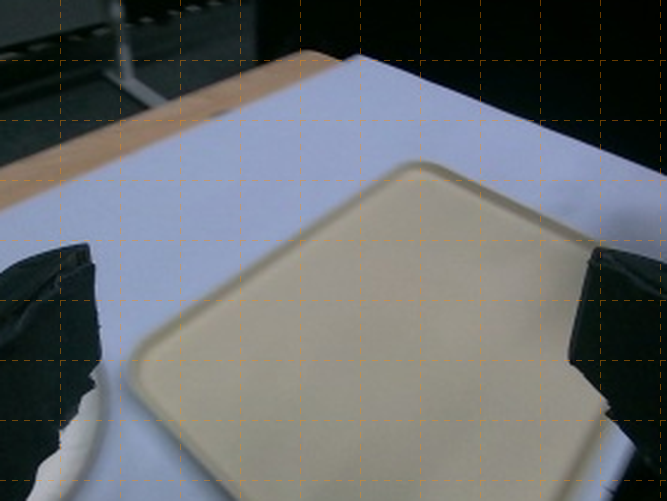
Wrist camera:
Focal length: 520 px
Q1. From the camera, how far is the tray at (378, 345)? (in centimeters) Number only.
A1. 38.2

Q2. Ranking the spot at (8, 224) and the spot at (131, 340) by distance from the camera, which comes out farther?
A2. spot at (8, 224)

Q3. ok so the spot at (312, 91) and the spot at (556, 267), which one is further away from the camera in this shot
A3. spot at (312, 91)

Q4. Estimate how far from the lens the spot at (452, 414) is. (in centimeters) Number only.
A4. 34.8

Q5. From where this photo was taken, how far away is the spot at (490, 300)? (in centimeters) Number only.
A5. 42.9

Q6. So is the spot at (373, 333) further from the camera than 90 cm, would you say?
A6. No

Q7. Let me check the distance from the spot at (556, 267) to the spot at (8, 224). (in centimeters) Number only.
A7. 48.5

